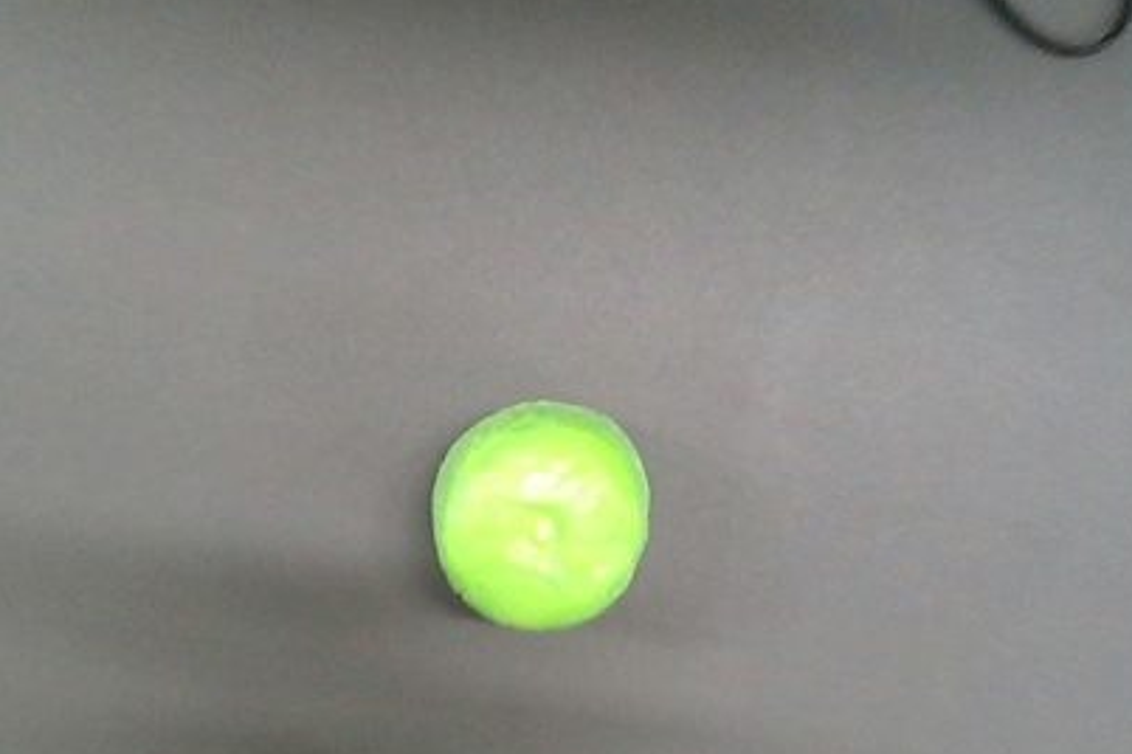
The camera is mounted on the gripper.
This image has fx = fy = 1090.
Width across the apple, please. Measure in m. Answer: Approximately 0.067 m.
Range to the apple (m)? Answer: Approximately 0.324 m.
